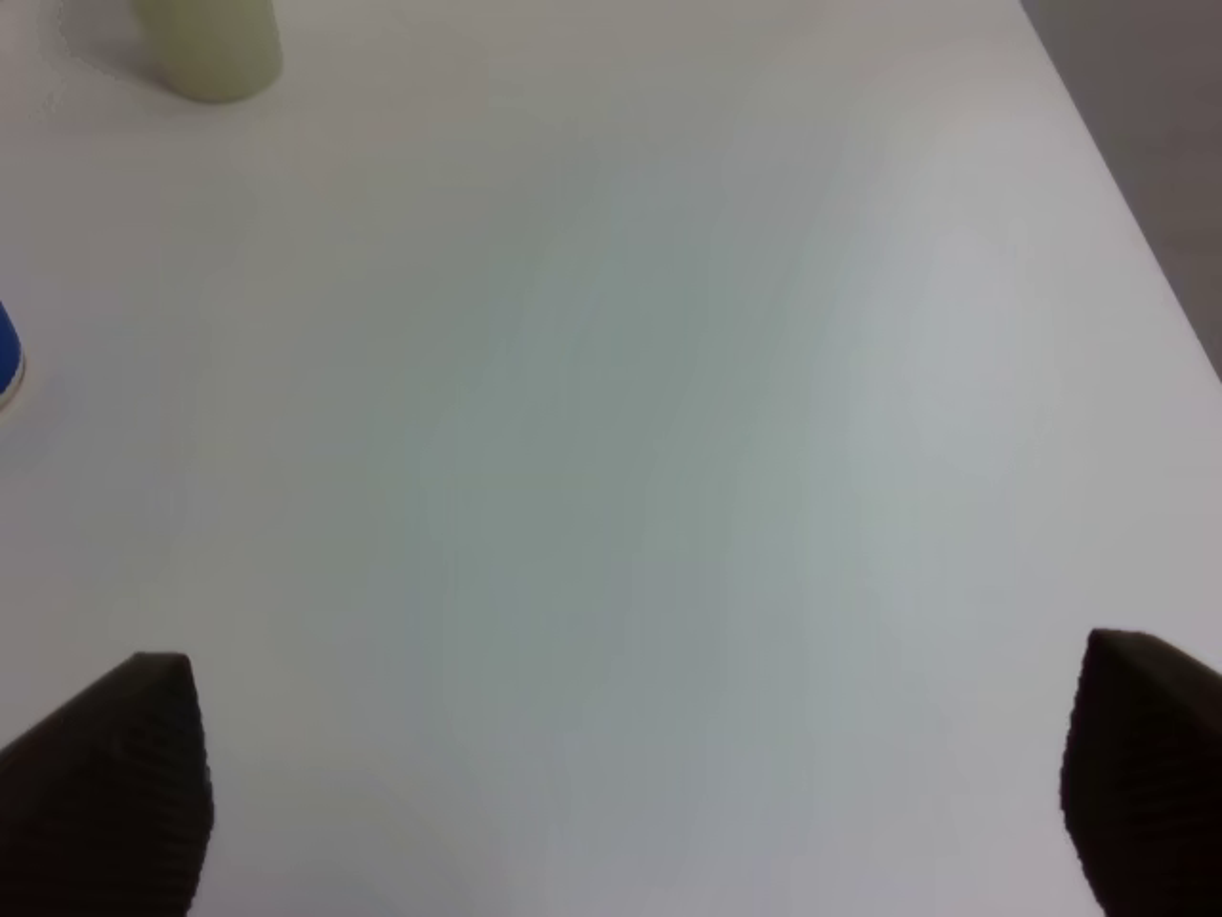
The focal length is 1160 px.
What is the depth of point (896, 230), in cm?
48.2
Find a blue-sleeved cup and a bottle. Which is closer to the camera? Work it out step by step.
Blue-sleeved cup: pixel (10, 344), depth ≈ 39.7 cm
Bottle: pixel (214, 46), depth ≈ 49.4 cm
Comparison: 39.7 < 49.4
Closer to the camera: blue-sleeved cup
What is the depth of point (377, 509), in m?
0.39
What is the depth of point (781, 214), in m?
0.48
